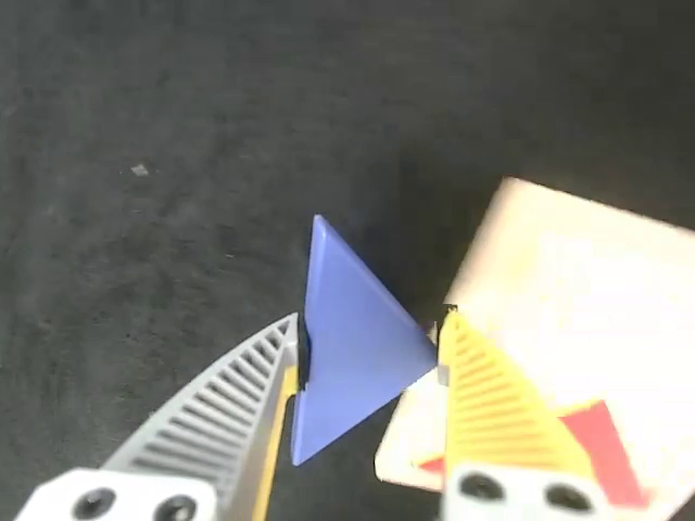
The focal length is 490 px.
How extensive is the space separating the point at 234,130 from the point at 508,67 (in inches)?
2.74

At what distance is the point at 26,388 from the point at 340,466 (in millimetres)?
114

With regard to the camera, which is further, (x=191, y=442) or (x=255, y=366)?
(x=255, y=366)

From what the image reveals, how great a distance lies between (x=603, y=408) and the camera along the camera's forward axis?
0.165 meters

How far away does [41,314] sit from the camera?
0.154m

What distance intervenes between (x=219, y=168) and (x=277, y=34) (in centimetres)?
3.7

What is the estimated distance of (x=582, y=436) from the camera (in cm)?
16.9

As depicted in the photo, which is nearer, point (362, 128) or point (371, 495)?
point (362, 128)

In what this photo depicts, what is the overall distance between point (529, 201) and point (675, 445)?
0.116m

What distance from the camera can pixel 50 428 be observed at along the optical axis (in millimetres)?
177

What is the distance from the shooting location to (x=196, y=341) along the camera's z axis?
159 millimetres

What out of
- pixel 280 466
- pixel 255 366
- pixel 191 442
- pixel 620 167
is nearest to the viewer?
pixel 191 442

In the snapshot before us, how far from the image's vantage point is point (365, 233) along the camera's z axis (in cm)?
14.1

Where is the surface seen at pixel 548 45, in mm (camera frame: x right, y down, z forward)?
(50, -49, 117)

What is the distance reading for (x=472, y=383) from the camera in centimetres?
10.2

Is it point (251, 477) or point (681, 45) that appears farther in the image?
point (681, 45)

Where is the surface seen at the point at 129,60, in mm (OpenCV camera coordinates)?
(-50, -47, 120)

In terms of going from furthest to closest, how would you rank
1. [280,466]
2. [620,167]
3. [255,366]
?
1. [280,466]
2. [620,167]
3. [255,366]

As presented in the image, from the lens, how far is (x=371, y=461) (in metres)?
0.185

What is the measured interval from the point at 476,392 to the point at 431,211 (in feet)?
0.180

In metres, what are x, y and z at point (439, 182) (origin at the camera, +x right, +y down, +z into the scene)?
(0.028, -0.019, 0.134)

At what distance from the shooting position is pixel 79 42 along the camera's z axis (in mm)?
118

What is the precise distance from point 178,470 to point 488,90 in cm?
10.7
